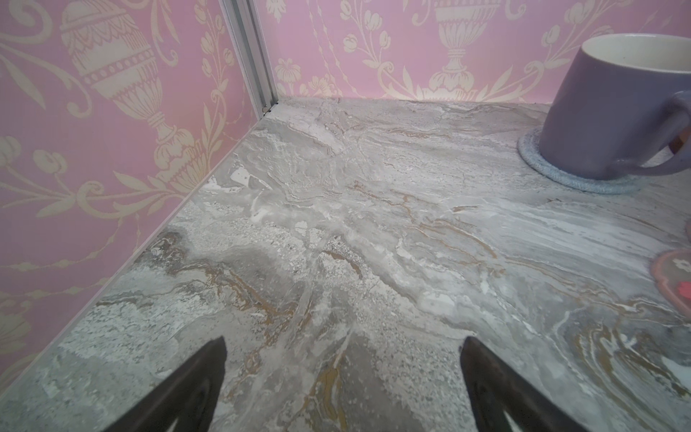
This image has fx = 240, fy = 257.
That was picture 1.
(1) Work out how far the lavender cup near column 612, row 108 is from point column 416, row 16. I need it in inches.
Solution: 10.2 inches
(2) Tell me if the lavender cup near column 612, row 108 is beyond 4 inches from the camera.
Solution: yep
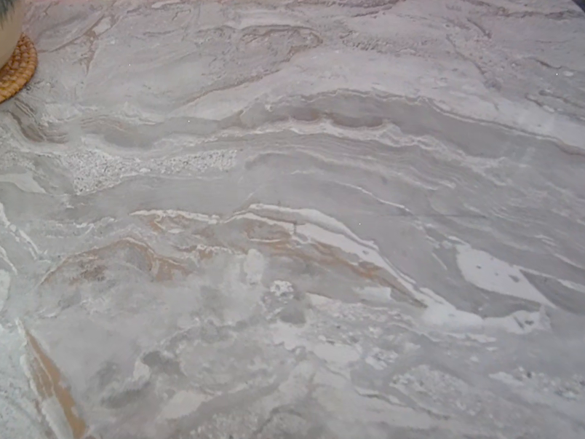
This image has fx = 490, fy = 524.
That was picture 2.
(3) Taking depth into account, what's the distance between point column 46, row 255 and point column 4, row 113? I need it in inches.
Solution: 4.5 inches
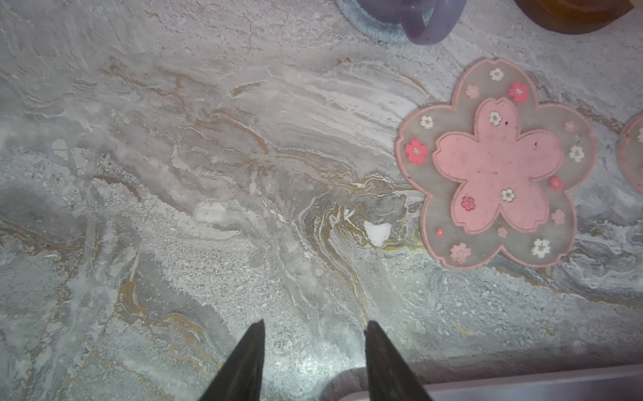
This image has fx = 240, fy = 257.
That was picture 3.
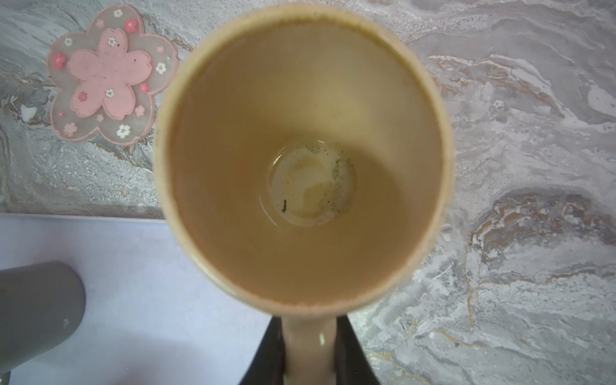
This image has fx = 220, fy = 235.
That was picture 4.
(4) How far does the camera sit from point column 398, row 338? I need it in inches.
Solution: 7.6 inches
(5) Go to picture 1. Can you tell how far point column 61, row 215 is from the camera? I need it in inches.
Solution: 8.5 inches
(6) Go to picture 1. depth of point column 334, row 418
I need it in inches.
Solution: 5.1 inches
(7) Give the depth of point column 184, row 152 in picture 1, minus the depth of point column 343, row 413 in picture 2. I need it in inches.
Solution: 5.5 inches
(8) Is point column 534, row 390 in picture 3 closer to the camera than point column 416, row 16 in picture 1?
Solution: yep
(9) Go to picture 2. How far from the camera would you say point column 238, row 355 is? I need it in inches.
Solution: 7.6 inches
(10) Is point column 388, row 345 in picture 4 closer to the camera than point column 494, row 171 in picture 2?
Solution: yep
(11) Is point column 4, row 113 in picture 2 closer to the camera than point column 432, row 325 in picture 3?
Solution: nope
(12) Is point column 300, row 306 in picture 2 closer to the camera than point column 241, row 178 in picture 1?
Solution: yep
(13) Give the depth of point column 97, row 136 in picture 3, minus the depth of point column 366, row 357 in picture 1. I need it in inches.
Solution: 1.3 inches
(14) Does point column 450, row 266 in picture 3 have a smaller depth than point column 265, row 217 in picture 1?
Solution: yep
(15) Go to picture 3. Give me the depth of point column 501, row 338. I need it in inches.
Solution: 7.6 inches
